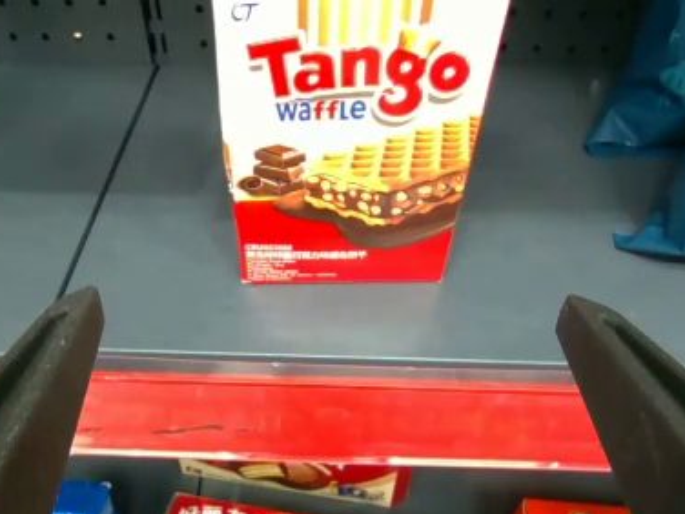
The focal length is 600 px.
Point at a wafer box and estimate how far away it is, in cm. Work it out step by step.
Location: (348, 135)
Edges: (223, 142), (476, 142)
Size in pixels = 476 - 223 = 253 px
Real size ≈ 9.8 cm
Depth = focal length * real size / size in pixels = 600 * 9.8 / 253 = 23.2 cm
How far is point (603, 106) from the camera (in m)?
0.361
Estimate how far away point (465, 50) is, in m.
0.207
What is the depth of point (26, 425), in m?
0.085
